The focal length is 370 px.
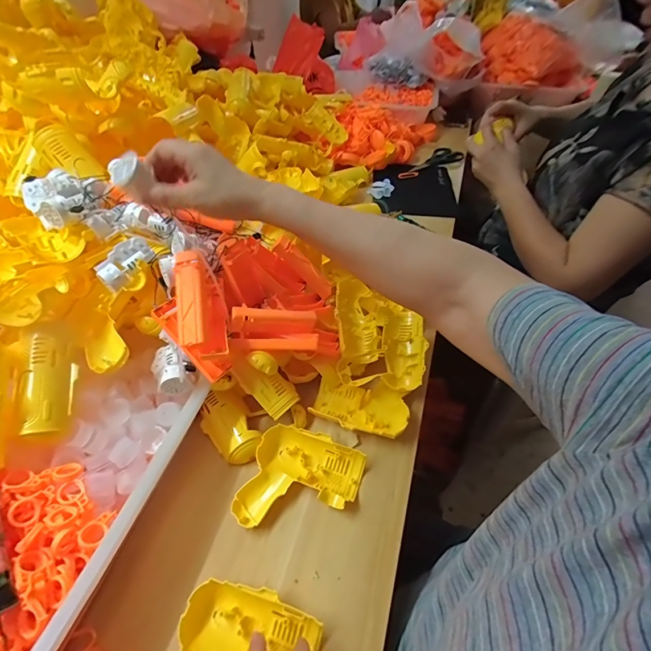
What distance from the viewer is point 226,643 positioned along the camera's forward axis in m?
0.35

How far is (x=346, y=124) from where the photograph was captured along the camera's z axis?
0.99 meters

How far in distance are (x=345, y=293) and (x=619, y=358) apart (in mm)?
386

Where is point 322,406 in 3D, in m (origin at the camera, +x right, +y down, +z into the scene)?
(-0.005, 0.116, 0.531)

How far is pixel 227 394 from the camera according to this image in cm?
50.7

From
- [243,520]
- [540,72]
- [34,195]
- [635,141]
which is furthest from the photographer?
[540,72]

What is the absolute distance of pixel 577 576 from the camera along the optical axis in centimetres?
20.7

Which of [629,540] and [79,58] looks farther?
[79,58]

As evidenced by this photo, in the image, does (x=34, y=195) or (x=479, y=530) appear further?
(x=34, y=195)

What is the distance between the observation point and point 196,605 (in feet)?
1.17

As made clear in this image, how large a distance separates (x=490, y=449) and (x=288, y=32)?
141.0 cm

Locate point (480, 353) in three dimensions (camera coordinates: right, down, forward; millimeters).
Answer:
(142, 26, 337)

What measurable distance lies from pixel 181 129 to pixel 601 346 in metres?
0.70

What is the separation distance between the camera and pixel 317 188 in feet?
2.09

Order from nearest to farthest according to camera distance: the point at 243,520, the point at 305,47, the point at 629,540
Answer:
1. the point at 629,540
2. the point at 243,520
3. the point at 305,47

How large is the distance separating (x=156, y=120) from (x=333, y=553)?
2.338 ft

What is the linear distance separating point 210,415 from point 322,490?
177mm

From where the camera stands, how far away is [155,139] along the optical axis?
65.4 centimetres

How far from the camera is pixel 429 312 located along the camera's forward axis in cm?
35.0

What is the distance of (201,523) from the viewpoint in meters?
0.51

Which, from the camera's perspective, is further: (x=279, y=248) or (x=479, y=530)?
(x=279, y=248)

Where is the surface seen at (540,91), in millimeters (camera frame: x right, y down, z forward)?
(672, -732, 1151)

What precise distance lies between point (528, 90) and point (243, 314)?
127.5 cm
